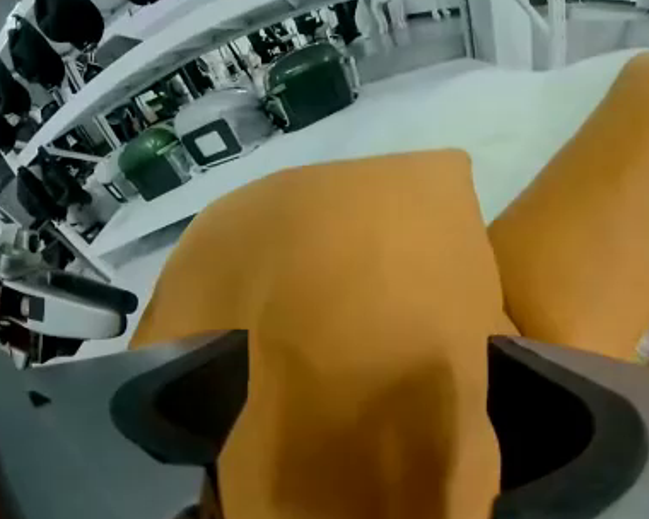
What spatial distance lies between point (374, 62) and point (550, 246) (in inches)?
47.33

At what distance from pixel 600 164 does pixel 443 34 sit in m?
1.25

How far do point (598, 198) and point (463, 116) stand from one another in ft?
0.82

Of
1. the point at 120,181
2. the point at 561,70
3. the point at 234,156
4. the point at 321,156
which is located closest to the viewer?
the point at 561,70

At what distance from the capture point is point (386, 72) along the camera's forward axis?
3.242 feet

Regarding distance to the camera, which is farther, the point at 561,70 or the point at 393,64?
the point at 393,64

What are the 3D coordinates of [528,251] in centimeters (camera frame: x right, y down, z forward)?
(17.2, 0.0, 18.1)

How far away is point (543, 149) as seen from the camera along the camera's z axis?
0.806 feet

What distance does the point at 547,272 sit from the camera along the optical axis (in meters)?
0.16

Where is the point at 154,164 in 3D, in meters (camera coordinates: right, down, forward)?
(-0.662, -0.334, 0.875)

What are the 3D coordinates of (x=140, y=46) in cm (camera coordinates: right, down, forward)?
(-49.3, -50.5, 45.8)

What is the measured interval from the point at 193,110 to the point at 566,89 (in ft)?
3.44

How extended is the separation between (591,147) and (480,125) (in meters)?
0.19

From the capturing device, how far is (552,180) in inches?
6.77

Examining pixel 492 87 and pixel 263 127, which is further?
pixel 263 127

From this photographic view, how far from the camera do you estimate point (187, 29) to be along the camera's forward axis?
0.44 metres

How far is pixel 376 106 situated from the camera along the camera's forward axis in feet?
2.58

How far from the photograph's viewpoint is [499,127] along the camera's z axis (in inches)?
11.08

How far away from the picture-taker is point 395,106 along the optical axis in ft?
2.41

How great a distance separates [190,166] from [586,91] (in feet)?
3.88

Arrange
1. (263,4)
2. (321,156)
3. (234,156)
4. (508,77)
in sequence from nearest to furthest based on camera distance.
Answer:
(508,77) → (263,4) → (321,156) → (234,156)

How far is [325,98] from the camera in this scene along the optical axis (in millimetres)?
818
